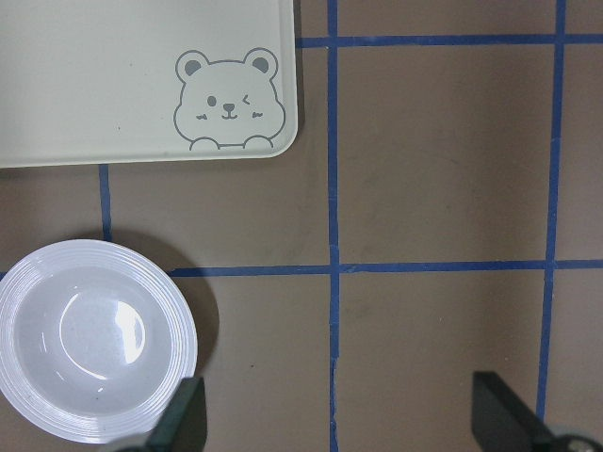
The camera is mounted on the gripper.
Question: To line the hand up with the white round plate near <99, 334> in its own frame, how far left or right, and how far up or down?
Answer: left: 9.3 inches and down: 3.6 inches

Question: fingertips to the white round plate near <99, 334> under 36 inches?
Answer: yes

